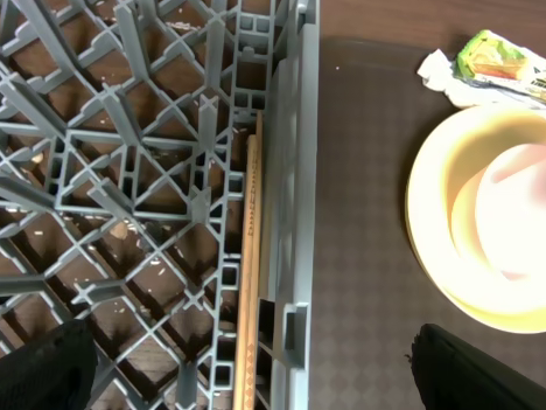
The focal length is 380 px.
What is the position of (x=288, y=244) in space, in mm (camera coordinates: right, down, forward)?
(8, 22, 209)

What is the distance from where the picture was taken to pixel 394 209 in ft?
1.031

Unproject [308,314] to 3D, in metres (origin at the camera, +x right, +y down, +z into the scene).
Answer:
(0.017, 0.055, 0.190)

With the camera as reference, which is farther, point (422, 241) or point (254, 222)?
point (422, 241)

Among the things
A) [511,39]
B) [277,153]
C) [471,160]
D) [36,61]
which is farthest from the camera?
[511,39]

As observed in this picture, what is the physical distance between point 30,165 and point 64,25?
11.5cm

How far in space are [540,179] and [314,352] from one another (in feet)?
0.641

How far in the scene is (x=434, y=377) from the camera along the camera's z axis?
87 mm

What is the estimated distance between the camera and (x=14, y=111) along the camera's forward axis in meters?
0.255

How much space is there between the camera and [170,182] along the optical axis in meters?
0.269

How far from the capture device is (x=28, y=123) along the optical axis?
25.8cm

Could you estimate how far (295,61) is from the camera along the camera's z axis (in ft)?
0.754

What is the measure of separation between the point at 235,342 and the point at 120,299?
86 mm

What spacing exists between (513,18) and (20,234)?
1.565ft

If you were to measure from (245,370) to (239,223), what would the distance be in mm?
100

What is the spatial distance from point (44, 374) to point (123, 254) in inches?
8.07

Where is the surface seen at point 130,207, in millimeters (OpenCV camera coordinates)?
(-99, 2, 257)

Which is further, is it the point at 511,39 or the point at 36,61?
the point at 511,39

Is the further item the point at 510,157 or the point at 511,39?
the point at 511,39

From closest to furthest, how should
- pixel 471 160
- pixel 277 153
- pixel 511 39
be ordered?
pixel 277 153
pixel 471 160
pixel 511 39

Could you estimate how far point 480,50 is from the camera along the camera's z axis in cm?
32.6

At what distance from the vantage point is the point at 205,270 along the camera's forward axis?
277mm

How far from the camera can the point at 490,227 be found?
0.281 m
